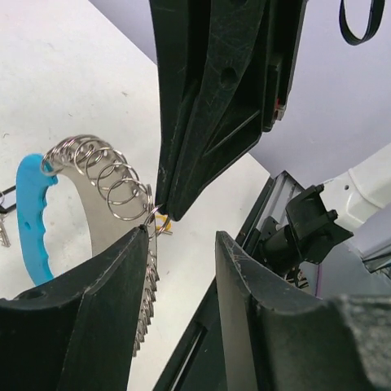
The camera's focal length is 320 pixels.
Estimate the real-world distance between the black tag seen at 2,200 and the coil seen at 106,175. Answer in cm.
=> That's roughly 21.7 centimetres.
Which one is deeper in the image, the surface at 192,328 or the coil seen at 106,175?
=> The surface at 192,328 is further.
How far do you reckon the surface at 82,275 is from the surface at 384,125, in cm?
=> roughly 71.3 centimetres
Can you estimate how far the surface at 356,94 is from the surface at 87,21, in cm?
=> Around 57.0 centimetres, point to point.
